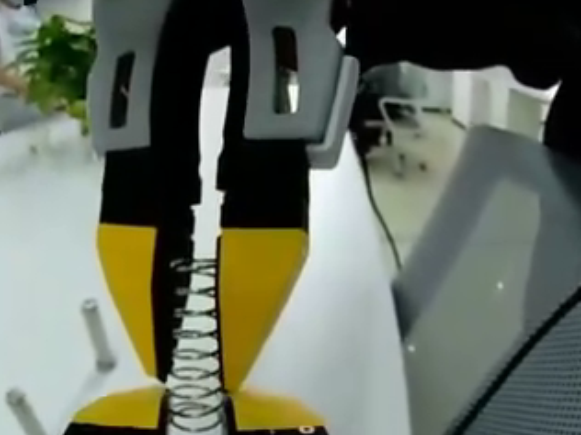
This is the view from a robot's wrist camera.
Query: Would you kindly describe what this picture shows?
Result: A gripper with yellow-and-black fingers is at a coil spring over a white table, with a plant and office chairs in the background.
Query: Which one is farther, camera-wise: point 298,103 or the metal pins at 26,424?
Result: the metal pins at 26,424
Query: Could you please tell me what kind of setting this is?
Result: It looks like an indoor office or workspace with a white table.
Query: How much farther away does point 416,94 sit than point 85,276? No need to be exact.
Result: around 3080 mm
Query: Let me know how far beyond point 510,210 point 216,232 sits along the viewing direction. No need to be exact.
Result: around 202 mm
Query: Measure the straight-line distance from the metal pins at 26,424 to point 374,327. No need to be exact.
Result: around 260 mm
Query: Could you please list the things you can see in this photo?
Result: I can see a gripper with grey, black and yellow parts, a metal coil spring, two small metal cylinders, a green plant, and chairs.
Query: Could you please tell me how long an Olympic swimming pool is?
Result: An Olympic swimming pool is 50 metres long.
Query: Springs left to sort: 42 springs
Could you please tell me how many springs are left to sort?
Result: There are 42 springs left to sort.
